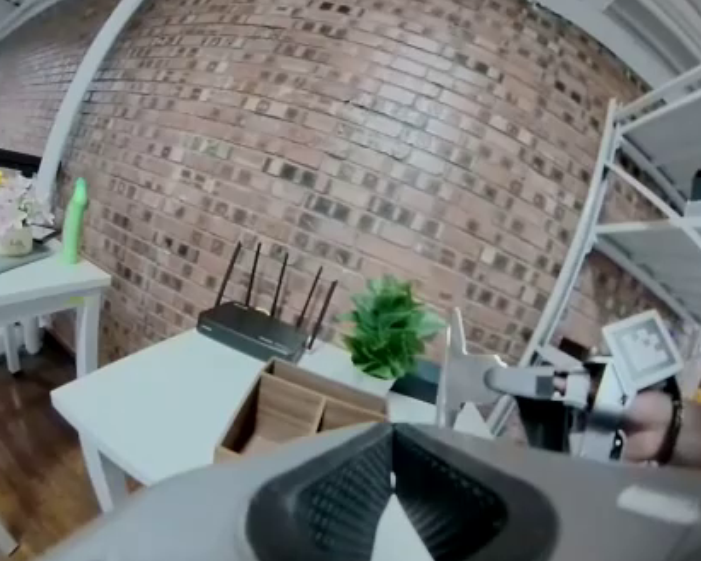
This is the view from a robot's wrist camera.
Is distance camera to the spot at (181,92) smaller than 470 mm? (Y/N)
N.
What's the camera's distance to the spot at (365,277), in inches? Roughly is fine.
30 in.
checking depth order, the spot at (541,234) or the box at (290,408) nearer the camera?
The box at (290,408).
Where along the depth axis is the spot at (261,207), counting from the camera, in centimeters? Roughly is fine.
78 cm.
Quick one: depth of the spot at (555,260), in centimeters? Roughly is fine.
69 cm.
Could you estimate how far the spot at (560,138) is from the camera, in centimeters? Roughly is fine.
65 cm.
